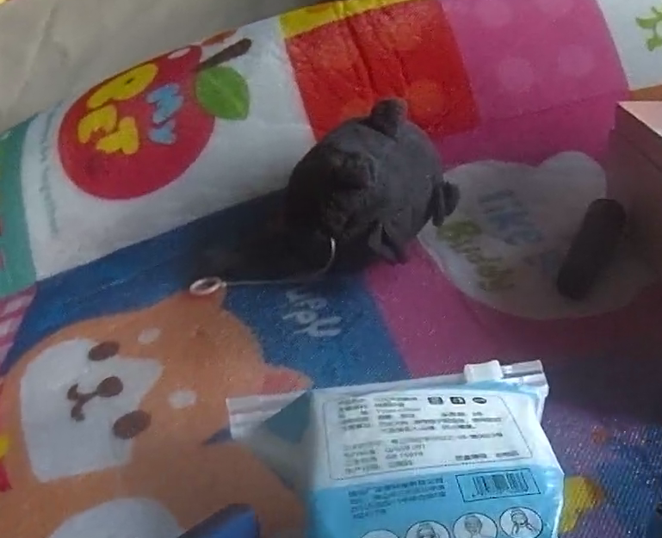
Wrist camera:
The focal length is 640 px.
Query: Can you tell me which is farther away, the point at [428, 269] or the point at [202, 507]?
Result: the point at [428, 269]
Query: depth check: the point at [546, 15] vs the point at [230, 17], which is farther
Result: the point at [230, 17]
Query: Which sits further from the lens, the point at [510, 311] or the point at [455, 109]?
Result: the point at [455, 109]
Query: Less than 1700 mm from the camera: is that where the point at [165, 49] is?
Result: yes
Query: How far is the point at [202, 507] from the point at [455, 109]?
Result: 274 mm
